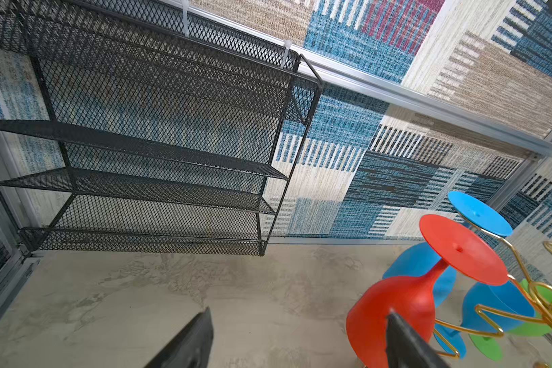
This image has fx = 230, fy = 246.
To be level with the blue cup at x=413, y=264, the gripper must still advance 0.190m.
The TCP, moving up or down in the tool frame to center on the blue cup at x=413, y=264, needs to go 0.143m down.
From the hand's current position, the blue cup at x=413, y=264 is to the right.
